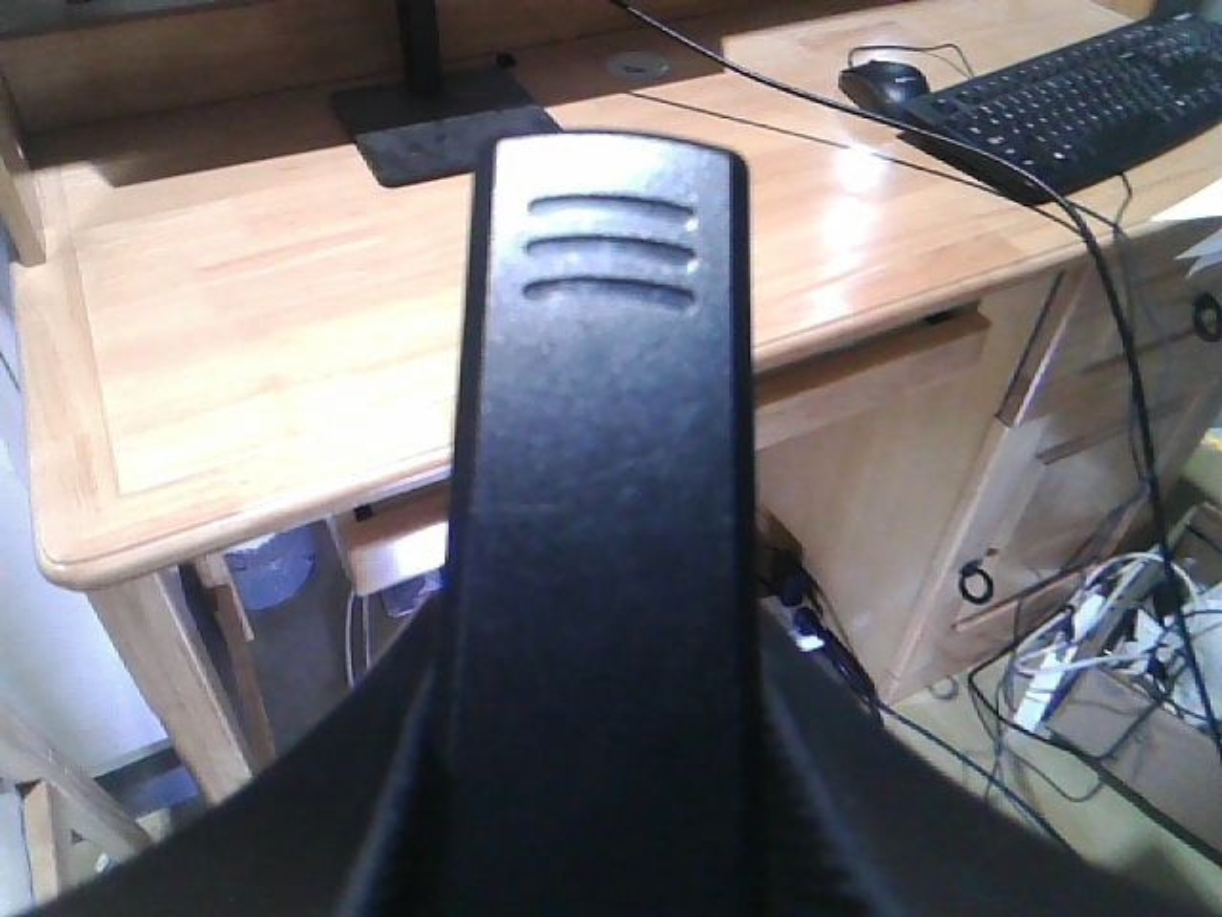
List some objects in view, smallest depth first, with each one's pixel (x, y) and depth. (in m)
- white paper sheet: [1205, 203]; 0.784 m
- black computer keyboard: [1079, 115]; 0.828 m
- black monitor stand: [434, 123]; 0.847 m
- black computer mouse: [875, 85]; 0.877 m

